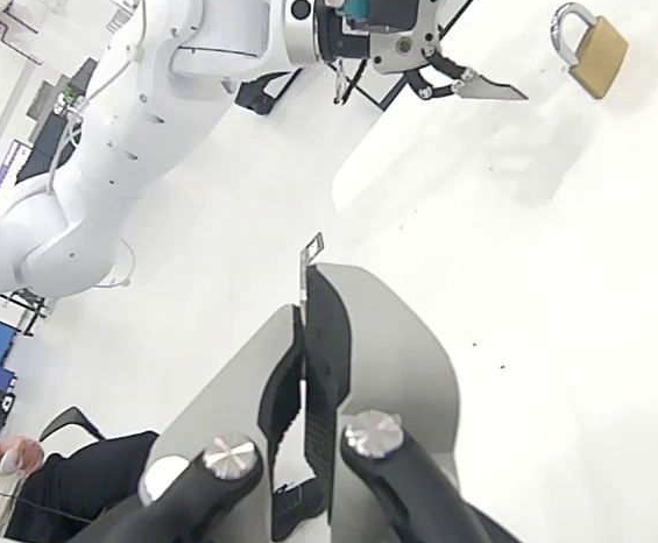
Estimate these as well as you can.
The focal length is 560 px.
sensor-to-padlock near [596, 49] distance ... 40.0 centimetres
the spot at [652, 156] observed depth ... 34.6 centimetres
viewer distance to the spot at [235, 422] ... 9.4 centimetres
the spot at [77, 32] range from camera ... 569.7 centimetres
